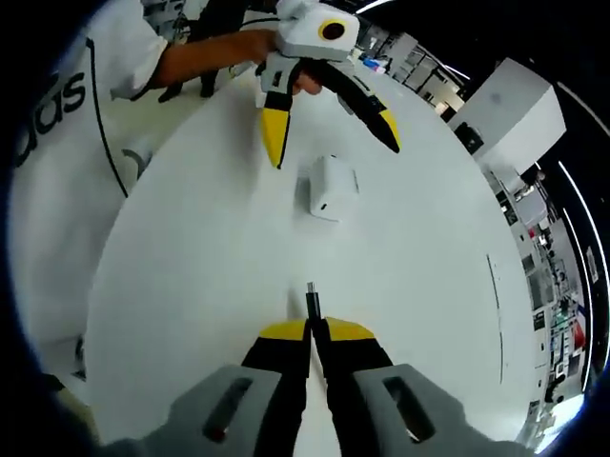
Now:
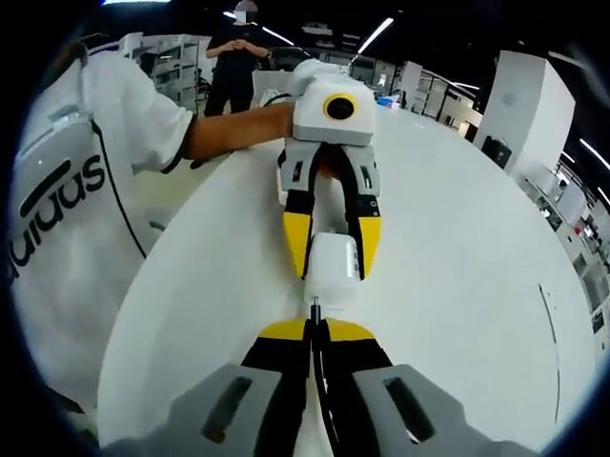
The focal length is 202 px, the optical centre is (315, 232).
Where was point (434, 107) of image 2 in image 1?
[416, 80]
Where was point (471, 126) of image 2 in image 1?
[449, 108]
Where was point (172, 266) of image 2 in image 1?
[172, 177]
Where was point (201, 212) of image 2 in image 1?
[200, 130]
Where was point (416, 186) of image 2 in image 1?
hidden
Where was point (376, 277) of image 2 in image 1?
[358, 204]
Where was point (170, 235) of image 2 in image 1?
[167, 149]
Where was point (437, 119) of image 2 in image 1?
[417, 92]
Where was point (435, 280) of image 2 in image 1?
[403, 219]
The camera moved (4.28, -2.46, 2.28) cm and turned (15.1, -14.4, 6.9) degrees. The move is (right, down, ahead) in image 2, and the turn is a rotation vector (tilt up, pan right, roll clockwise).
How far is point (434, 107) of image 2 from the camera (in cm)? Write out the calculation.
In image 1: (416, 80)
Lens distortion: too large to triangulate
Depth by eye ~ 478.5 cm
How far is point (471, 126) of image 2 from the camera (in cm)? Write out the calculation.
In image 1: (449, 108)
Lens distortion: too large to triangulate
Depth by eye ~ 242.9 cm
